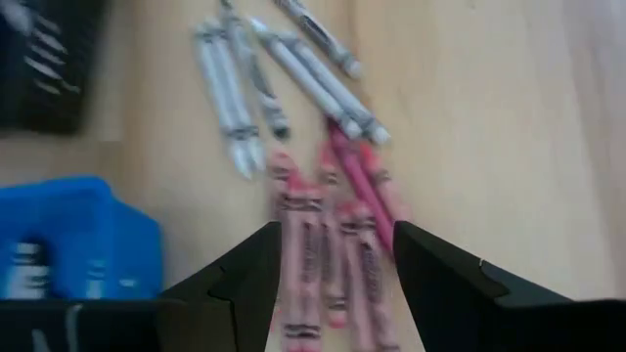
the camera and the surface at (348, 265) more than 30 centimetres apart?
No.
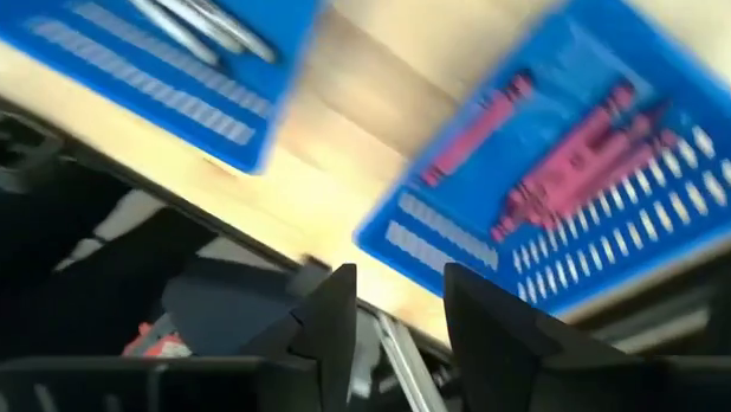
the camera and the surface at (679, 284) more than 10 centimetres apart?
Yes.
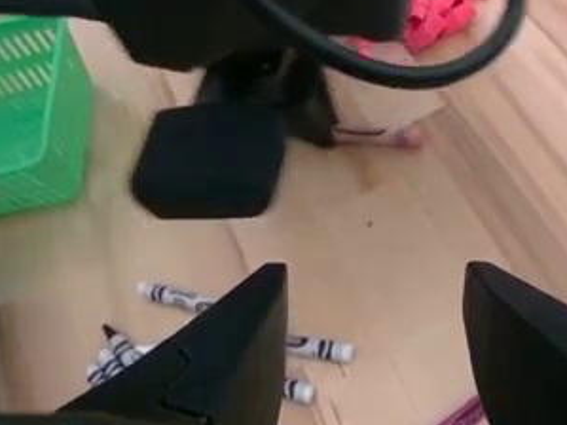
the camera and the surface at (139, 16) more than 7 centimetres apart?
Yes.
